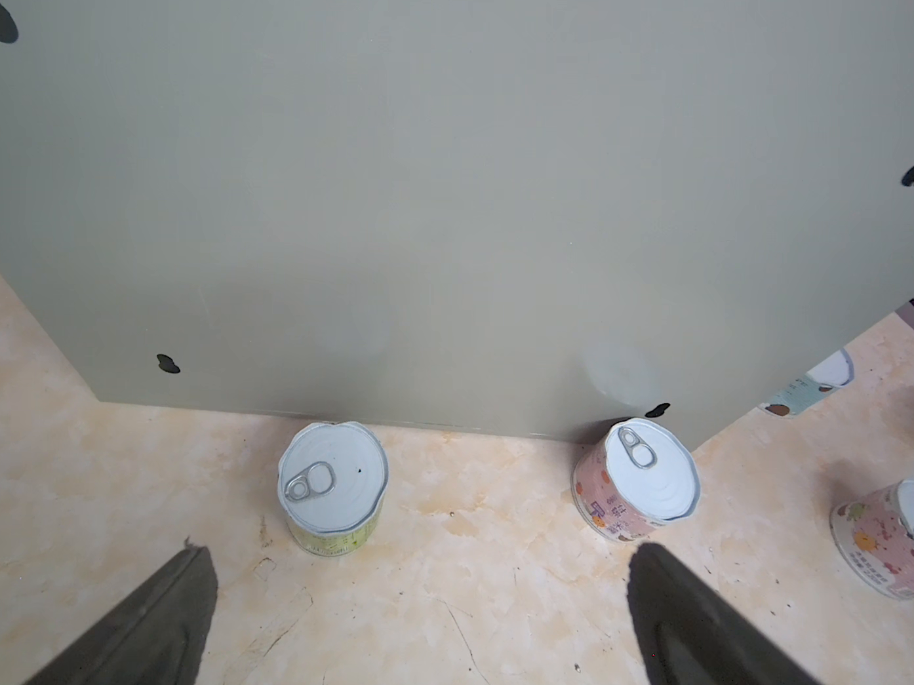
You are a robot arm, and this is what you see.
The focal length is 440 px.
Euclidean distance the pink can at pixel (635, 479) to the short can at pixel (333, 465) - 0.222 metres
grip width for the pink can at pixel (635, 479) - 0.094 metres
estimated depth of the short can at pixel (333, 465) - 0.302 metres
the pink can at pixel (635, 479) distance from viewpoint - 0.328 metres
